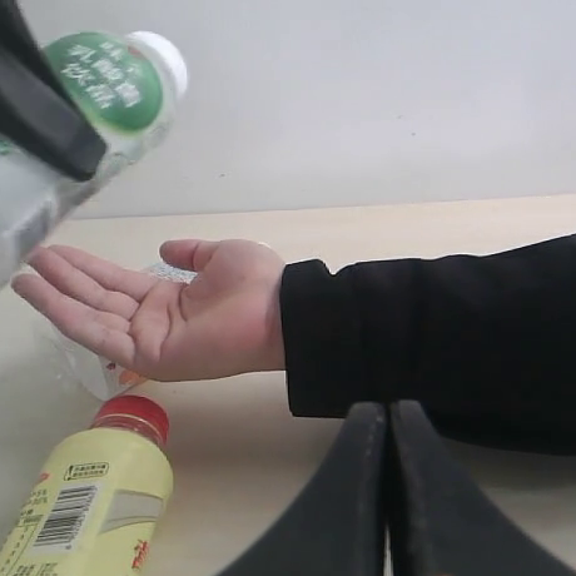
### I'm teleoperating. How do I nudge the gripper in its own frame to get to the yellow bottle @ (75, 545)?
left by 124 millimetres, down by 118 millimetres, forward by 100 millimetres

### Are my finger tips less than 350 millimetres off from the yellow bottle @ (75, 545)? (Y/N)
Y

